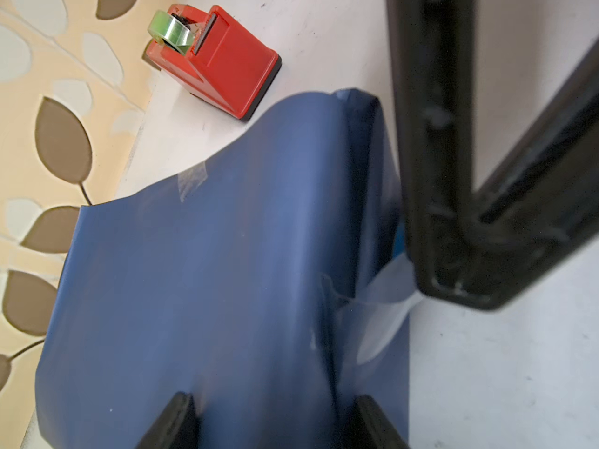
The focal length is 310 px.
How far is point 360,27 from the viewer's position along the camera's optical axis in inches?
9.12

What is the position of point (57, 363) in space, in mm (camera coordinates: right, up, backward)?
(-142, -76, -168)

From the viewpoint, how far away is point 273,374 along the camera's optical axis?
0.076 meters

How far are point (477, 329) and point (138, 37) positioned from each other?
2.073 ft

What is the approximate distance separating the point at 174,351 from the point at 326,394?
62 millimetres

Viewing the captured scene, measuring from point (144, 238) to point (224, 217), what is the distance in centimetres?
6.6

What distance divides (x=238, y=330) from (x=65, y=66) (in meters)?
0.546

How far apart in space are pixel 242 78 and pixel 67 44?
1.235 ft

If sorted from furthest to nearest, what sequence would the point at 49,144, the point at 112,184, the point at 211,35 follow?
the point at 112,184 → the point at 49,144 → the point at 211,35

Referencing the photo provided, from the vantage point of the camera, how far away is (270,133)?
0.116 m

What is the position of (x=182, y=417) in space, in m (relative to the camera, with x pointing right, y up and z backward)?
(-0.031, -0.047, -0.077)

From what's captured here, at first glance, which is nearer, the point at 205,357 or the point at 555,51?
the point at 205,357

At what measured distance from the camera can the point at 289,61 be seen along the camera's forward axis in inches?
10.88

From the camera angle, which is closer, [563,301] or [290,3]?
[563,301]

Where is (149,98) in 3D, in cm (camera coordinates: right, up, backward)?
(-26.7, 20.8, -54.0)

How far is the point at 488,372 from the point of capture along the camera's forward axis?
0.380 ft

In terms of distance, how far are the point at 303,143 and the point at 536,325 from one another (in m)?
0.100

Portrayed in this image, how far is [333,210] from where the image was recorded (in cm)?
8.8

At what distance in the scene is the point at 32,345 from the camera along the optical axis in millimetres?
403

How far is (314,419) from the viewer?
0.236ft

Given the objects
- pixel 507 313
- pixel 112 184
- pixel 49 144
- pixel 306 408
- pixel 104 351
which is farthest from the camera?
pixel 112 184

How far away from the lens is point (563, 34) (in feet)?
0.470

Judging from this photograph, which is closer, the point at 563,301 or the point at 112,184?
the point at 563,301
